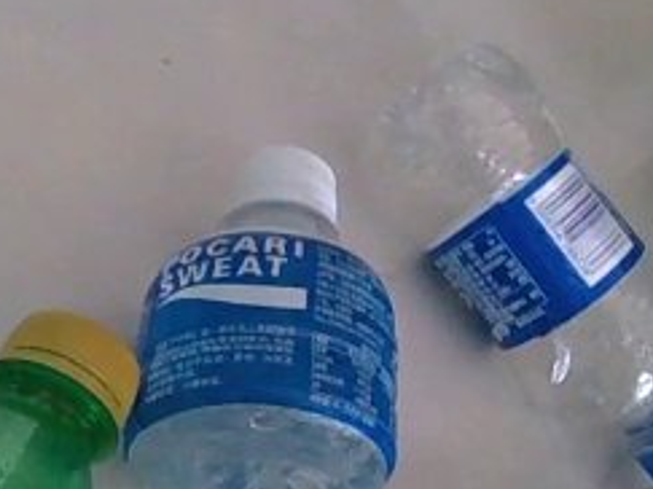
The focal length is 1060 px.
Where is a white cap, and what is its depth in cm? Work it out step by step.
Position in the image: (283, 173)
Edges: (242, 172), (335, 188)
Size in the image = √((335 − 242)² + (188 − 172)²) = 94 px
Physical size ≈ 2.5 cm
Depth = focal length × physical size ÷ size in the image = 1060 × 2.5 ÷ 94 = 28.2 cm
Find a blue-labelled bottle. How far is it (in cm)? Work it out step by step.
Position in the image: (595, 326)
Edges: (490, 334), (629, 228)
Size in the image = √((629 − 490)² + (334 − 228)²) = 175 px
Physical size ≈ 5.4 cm
Depth = focal length × physical size ÷ size in the image = 1060 × 5.4 ÷ 175 = 32.7 cm
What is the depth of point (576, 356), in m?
0.326
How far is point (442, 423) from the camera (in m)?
0.330
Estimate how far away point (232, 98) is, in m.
0.345
